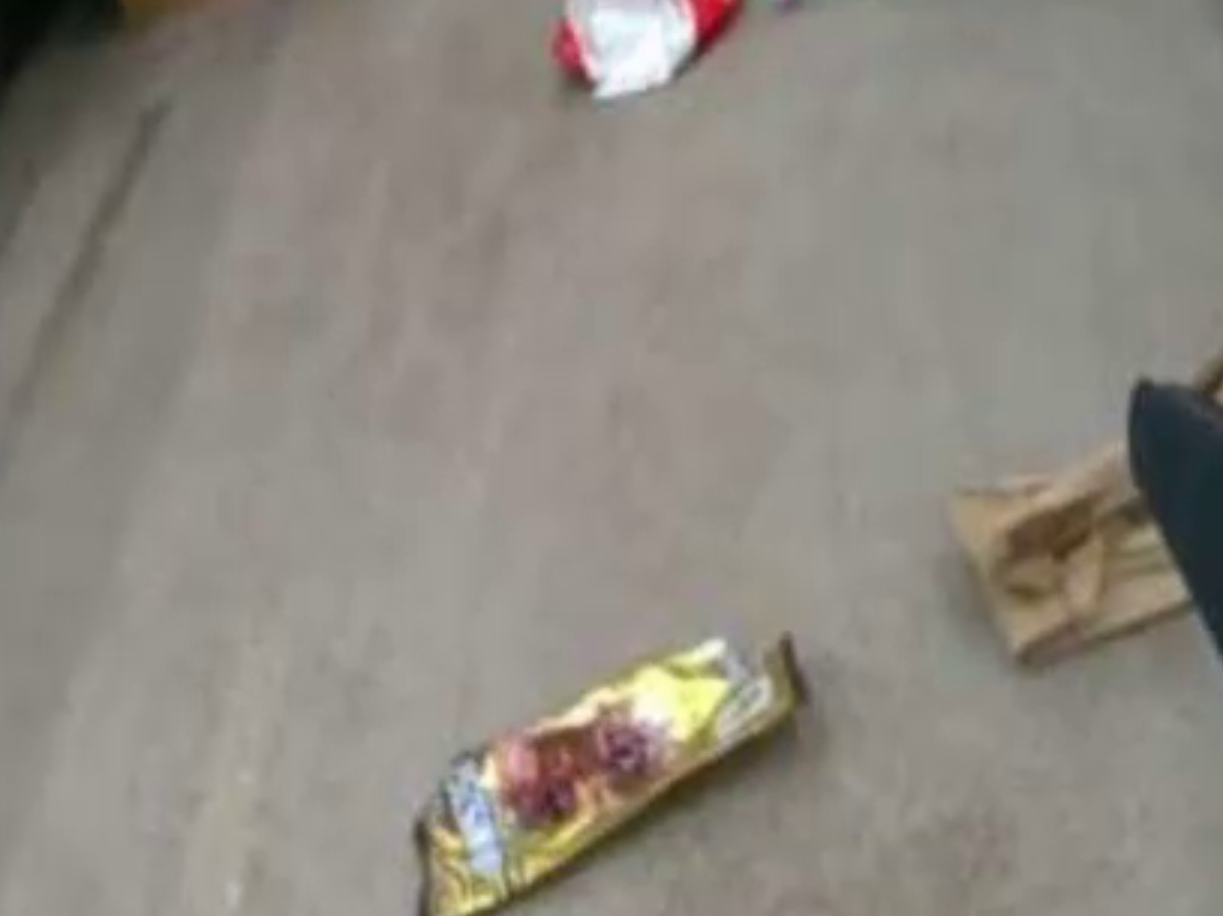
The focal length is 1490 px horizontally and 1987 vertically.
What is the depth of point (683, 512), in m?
0.845
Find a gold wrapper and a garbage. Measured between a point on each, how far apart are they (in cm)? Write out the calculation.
Gold wrapper: pixel (554, 788), depth ≈ 73.7 cm
Garbage: pixel (635, 22), depth ≈ 119.3 cm
Difference across the image ≈ 36.5 cm
Depth difference = 119.3 - 73.7 = 45.6 cm
Total distance = sqrt(difference across the image^2 + depth difference^2) = sqrt(36.5^2 + 45.6^2) = 58.4 cm
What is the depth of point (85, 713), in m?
0.976
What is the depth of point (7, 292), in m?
1.500
